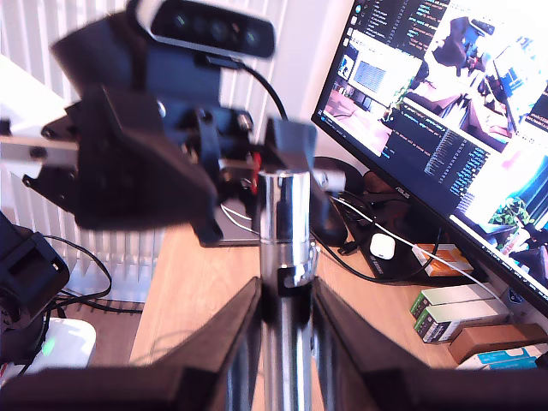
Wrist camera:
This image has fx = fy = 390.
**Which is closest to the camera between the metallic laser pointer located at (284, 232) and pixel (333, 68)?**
Checking the metallic laser pointer located at (284, 232) against pixel (333, 68), the one with less depth is the metallic laser pointer located at (284, 232).

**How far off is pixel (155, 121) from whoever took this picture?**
In camera coordinates, pixel (155, 121) has a depth of 16.7 centimeters.

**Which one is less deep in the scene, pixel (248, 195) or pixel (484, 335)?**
Comparing pixel (248, 195) with pixel (484, 335), the nearer to the camera is pixel (248, 195).

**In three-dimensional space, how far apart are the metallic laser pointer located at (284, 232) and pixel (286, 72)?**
Between the metallic laser pointer located at (284, 232) and pixel (286, 72), the distance is 89.6 centimeters.

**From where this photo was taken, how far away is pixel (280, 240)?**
The image puts pixel (280, 240) at a depth of 12.1 centimeters.

